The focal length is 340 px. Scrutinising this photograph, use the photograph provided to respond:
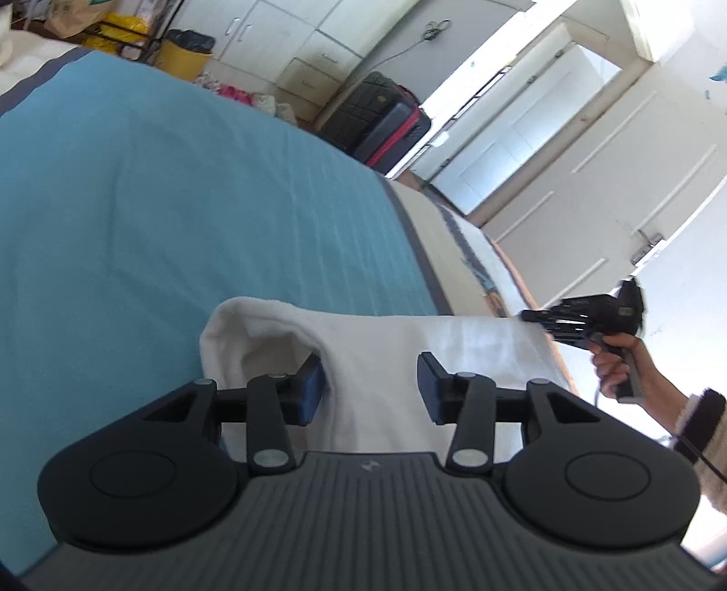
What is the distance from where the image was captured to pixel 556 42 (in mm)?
1985

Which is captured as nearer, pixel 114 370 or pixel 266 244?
pixel 114 370

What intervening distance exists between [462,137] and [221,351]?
9.714 feet

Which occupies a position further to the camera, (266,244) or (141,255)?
(266,244)

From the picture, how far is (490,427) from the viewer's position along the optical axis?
2.76 inches

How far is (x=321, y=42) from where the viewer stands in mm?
1415

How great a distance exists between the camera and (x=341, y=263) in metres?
0.313

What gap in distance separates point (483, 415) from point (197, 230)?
0.746ft

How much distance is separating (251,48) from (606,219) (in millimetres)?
2005

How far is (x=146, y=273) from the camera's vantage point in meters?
0.178

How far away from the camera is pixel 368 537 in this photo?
41mm

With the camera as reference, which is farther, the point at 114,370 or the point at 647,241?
the point at 647,241

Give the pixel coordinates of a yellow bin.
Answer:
(183, 57)

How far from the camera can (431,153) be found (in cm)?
271.3

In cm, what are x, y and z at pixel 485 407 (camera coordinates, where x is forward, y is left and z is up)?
(8.0, -3.0, -3.2)

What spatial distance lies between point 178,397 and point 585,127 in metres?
2.298

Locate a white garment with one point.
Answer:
(373, 345)

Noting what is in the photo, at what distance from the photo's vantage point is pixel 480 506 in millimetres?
45

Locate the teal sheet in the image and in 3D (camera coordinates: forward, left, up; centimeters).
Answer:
[159,204], at (21.6, 15.7, 5.8)

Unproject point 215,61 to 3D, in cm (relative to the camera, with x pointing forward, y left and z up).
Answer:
(124.8, 72.9, 105.3)
